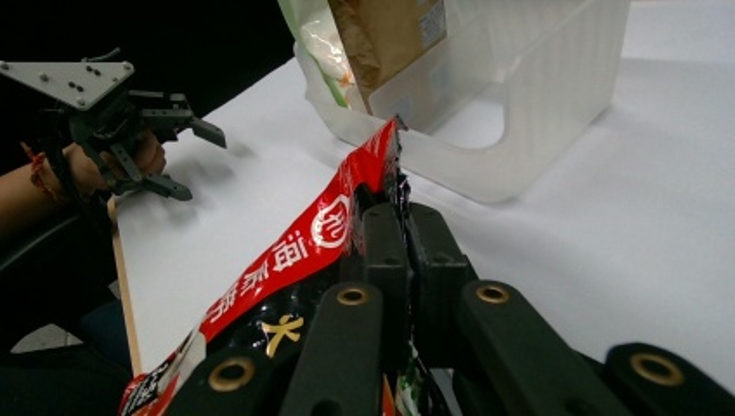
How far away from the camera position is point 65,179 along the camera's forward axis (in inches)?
15.71

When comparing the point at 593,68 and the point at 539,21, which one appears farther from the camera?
the point at 539,21

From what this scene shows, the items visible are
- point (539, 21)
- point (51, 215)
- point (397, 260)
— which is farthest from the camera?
point (51, 215)

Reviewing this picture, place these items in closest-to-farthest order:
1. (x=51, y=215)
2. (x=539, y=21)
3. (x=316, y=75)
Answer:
(x=539, y=21), (x=316, y=75), (x=51, y=215)

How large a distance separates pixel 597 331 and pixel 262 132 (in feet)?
1.307

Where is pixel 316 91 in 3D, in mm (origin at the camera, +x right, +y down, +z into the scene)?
(-47, -109, 350)

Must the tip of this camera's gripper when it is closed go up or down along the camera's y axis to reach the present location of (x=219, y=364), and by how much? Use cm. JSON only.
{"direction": "down", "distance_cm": 1.7}

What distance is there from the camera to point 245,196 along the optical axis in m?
0.366

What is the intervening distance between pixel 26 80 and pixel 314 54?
0.800 ft

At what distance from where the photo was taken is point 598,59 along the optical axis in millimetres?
216

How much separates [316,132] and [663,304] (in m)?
0.327

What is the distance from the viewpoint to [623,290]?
17.3 centimetres

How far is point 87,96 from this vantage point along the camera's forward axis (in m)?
0.337

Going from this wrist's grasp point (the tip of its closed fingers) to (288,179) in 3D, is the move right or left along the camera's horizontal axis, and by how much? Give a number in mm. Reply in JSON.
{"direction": "left", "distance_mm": 83}

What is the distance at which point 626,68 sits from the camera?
11.08 inches

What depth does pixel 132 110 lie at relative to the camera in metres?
0.380

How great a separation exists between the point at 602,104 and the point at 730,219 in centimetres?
10.3

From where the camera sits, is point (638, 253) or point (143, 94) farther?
point (143, 94)

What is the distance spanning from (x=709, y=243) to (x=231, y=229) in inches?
12.69

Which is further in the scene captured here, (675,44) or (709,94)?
(675,44)

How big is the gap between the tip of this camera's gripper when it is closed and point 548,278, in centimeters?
11.9

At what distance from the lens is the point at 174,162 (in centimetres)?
49.5

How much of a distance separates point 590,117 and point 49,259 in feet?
1.830

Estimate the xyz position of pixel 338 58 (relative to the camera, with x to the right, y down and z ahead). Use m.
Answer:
(-0.024, -0.130, 0.325)

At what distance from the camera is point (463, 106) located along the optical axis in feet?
1.068

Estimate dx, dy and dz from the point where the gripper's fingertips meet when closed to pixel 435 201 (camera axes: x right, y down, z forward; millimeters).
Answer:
(39, -11, 148)

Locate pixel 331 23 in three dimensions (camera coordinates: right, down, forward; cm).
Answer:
(-3.0, -15.9, 32.4)
